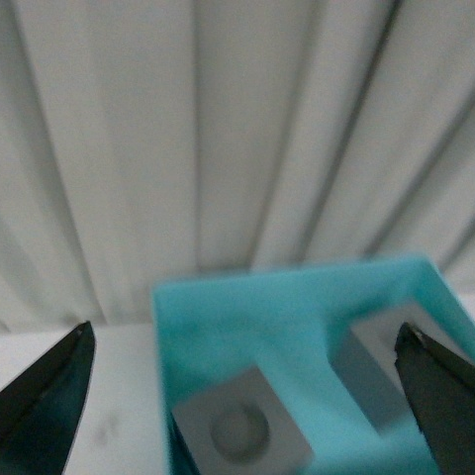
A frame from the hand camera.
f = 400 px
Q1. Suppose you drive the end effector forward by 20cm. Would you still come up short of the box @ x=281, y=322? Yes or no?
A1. yes

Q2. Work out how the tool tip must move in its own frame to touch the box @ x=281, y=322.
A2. right: 9.2cm; down: 26.2cm; forward: 30.0cm

